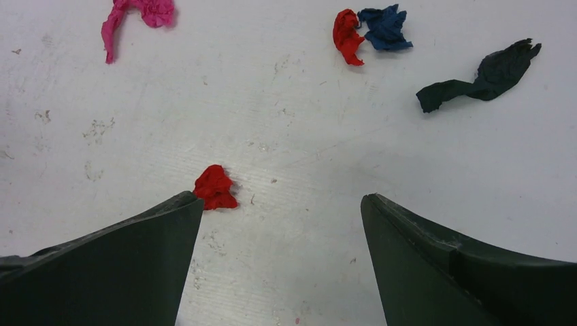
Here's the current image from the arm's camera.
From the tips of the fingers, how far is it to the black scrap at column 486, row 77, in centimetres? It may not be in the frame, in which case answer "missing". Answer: 26.4
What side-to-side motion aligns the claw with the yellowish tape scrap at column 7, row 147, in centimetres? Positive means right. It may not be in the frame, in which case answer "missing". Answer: missing
